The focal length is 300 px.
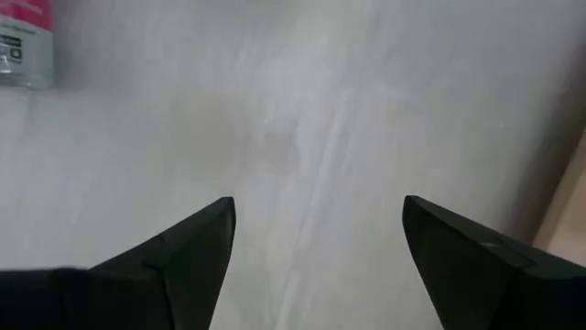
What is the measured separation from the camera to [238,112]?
21.2 cm

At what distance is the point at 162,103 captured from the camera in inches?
7.92

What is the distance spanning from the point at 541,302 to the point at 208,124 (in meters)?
0.195

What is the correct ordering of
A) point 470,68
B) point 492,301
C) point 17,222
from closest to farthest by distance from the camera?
point 492,301 < point 17,222 < point 470,68

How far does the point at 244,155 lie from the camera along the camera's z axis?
0.217 metres

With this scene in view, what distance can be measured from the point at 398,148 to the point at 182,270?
210 millimetres

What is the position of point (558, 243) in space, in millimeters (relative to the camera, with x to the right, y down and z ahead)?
(212, 61, 234)

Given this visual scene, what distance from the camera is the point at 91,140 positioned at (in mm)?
195

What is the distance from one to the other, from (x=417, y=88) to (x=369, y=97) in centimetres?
4.3

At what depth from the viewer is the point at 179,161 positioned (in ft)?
0.683

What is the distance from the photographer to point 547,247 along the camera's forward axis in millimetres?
238

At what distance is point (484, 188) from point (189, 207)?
251 mm

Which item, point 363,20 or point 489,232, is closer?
point 489,232

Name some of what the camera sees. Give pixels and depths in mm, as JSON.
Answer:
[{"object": "red can", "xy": [23, 42], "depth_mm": 143}]

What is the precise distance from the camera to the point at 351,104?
0.229m

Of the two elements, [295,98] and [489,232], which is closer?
[489,232]

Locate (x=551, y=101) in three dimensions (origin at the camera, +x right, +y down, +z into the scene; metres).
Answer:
(0.237, -0.059, 0.269)

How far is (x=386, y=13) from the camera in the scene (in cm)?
22.6
